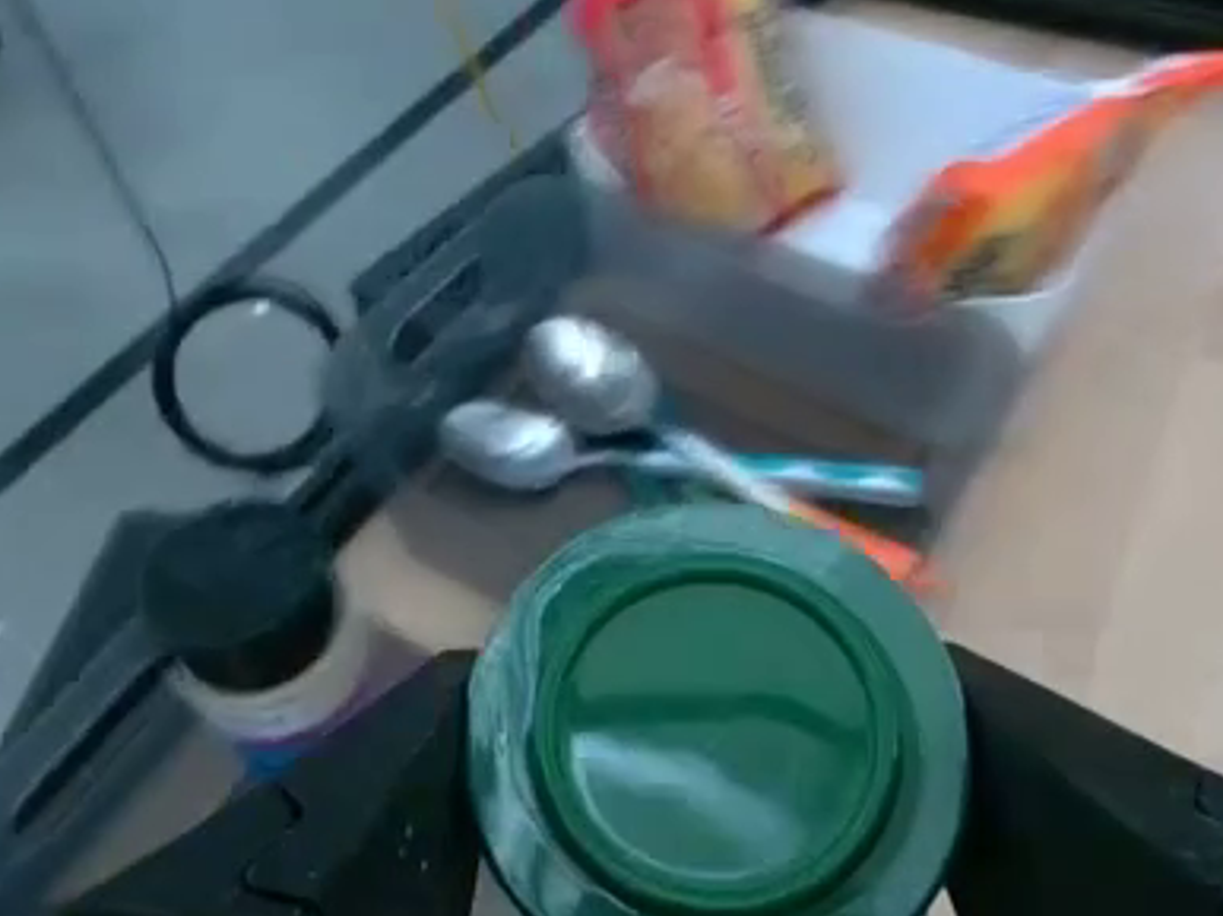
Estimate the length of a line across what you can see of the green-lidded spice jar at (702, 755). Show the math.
Actual size ~ 4.2 cm
Edge pixels: (470, 755), (964, 755)
Size in pixels = 964 - 470 = 494 px
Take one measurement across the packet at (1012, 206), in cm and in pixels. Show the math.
Actual size ~ 11.5 cm
Edge pixels: (909, 305), (1167, 58)
Size in pixels = sqrt((1167 - 909)**2 + (305 - 58)**2) = 357 px
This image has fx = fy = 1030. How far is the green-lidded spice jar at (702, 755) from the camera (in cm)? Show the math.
Distance = focal length * actual size / size in pixels = 1030 * 4.2 / 494 = 8.8 cm
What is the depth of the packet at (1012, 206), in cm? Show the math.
Distance = focal length * actual size / size in pixels = 1030 * 11.5 / 357 = 33.2 cm
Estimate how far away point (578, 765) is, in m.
0.085
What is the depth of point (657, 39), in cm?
39.1
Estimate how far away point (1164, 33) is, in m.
0.552
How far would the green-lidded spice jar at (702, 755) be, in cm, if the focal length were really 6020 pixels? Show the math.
Distance = focal length * actual size / size in pixels = 6020 * 4.2 / 494 = 51.2 cm
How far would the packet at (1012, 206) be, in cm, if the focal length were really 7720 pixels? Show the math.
Distance = focal length * actual size / size in pixels = 7720 * 11.5 / 357 = 248.7 cm
